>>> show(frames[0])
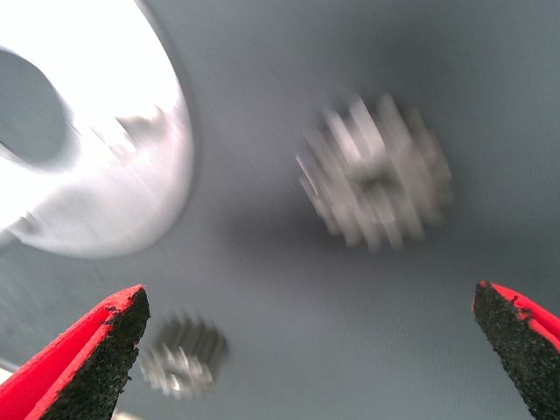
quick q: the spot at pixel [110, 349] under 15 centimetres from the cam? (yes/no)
yes
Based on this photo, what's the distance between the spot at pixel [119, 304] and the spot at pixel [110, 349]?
Around 1.2 centimetres.
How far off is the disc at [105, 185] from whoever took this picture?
It's 13.6 centimetres away.
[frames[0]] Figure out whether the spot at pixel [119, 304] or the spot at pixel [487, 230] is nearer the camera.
The spot at pixel [119, 304] sits closer.
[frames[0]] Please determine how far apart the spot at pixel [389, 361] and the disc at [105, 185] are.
Close to 16.7 centimetres.
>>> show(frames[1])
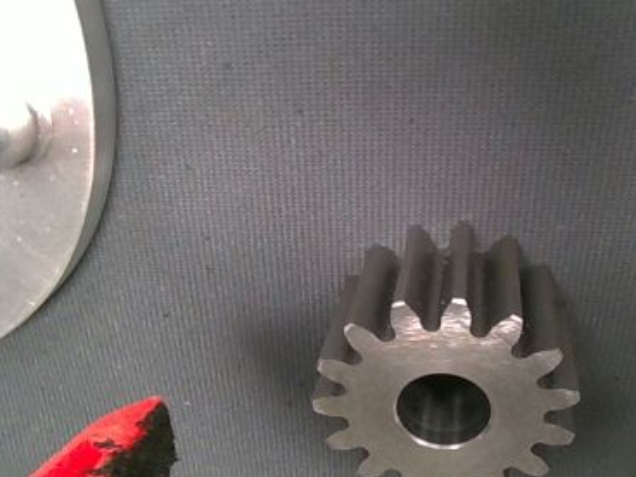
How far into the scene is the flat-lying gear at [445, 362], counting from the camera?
Roughly 10.4 centimetres.
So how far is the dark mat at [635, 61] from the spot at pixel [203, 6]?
My estimate is 6.5 centimetres.
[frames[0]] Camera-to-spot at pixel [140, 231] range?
I'd say 14.9 centimetres.
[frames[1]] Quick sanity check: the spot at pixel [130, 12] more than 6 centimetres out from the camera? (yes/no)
yes
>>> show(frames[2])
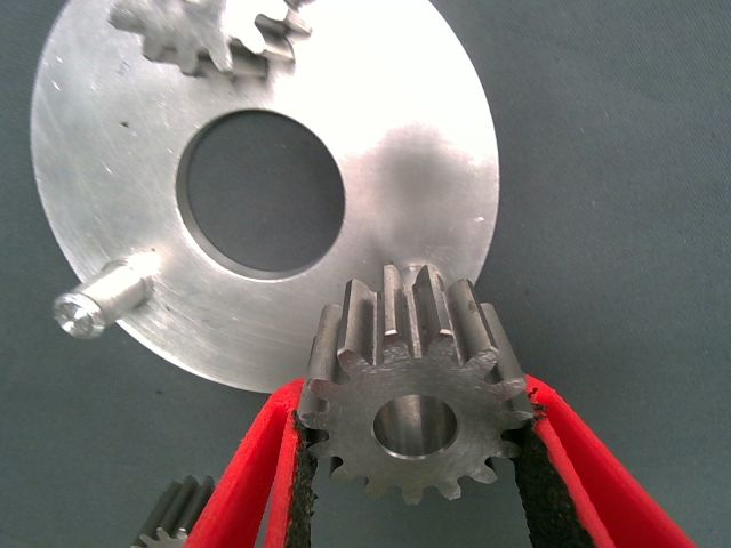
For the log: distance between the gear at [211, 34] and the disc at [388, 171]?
It's about 5.4 centimetres.
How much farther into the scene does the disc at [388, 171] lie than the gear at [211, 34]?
by 3.4 centimetres
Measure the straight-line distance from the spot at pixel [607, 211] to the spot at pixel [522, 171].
That's roughly 2.8 centimetres.
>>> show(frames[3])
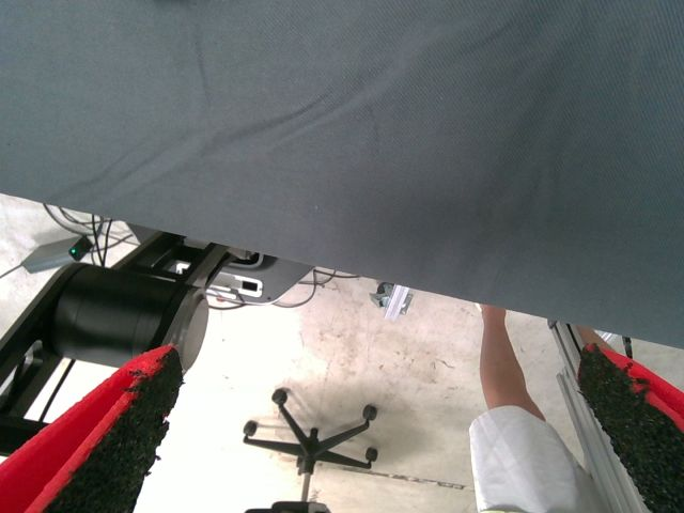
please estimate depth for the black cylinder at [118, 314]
47.8 centimetres, roughly.
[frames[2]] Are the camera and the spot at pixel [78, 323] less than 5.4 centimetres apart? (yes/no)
no
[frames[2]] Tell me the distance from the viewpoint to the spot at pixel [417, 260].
Looks like 13.1 centimetres.
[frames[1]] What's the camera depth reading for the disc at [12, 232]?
About 12.4 centimetres from the camera.
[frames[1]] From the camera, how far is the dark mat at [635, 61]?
That's 9.3 centimetres.
